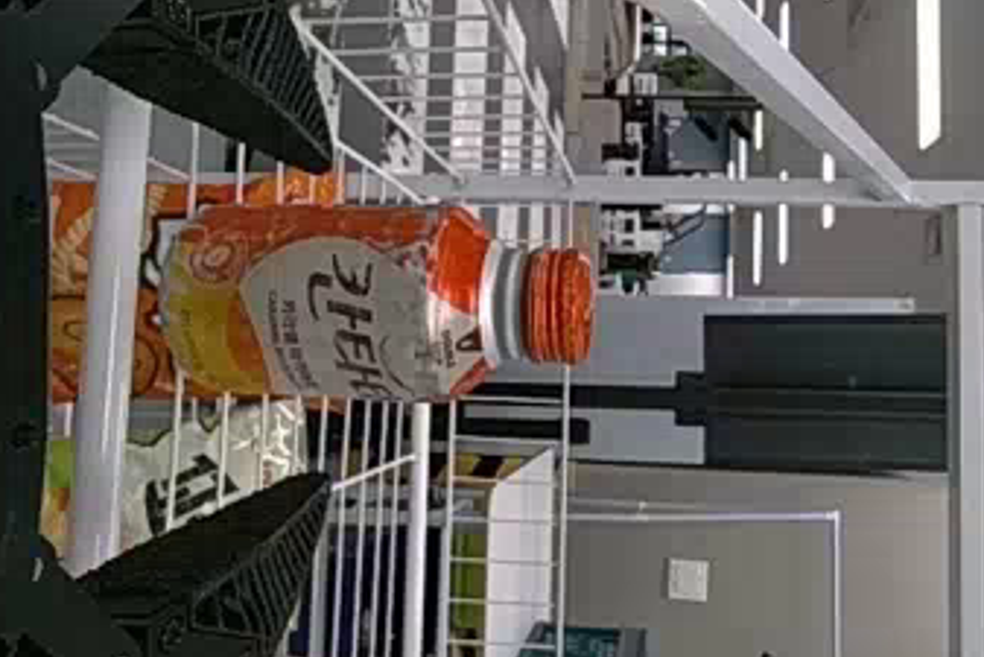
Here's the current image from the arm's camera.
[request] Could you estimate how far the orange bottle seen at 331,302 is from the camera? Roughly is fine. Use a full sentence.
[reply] The camera sees the orange bottle seen at 331,302 at a depth of 18 centimeters.
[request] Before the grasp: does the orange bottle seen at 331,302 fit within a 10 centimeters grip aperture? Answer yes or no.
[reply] yes
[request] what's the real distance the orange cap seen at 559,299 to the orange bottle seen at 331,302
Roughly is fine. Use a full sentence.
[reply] The distance of the orange cap seen at 559,299 from the orange bottle seen at 331,302 is about 7 centimeters.
